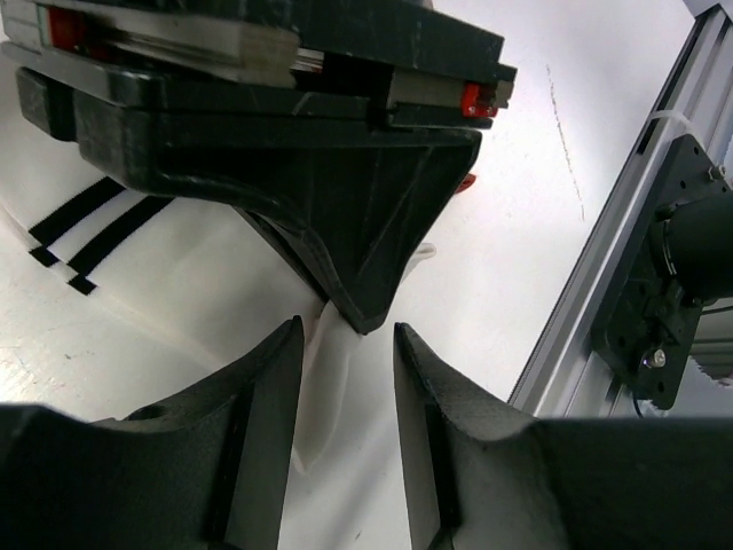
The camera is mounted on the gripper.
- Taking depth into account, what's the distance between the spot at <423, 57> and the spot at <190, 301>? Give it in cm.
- A straight line from the spot at <423, 57> to the spot at <190, 301> would be 11.5 centimeters long.
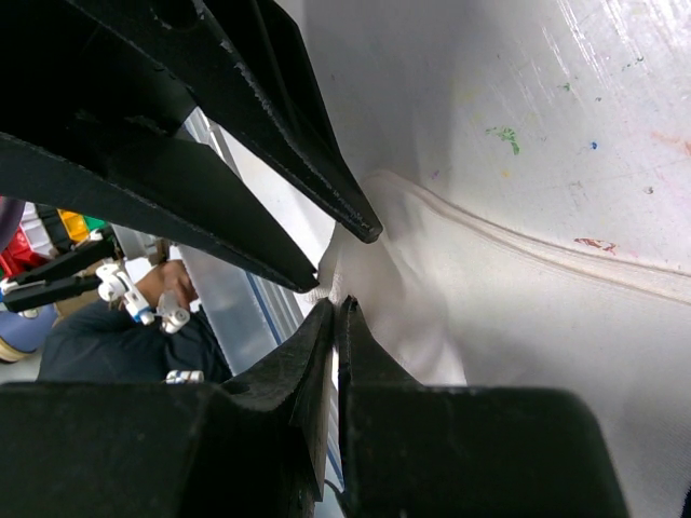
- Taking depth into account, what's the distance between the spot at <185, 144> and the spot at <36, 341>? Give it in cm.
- A straight line from the spot at <185, 144> to the spot at <36, 341> would be 241.4 centimeters long.
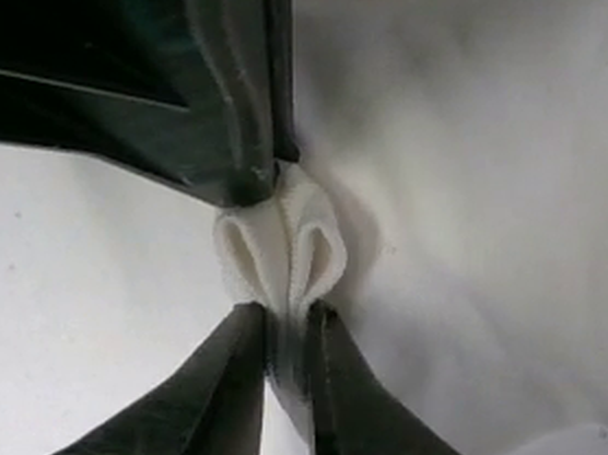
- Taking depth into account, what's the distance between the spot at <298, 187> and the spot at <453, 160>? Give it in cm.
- A straight line from the spot at <298, 187> to the spot at <453, 160> would be 2.6 centimeters long.
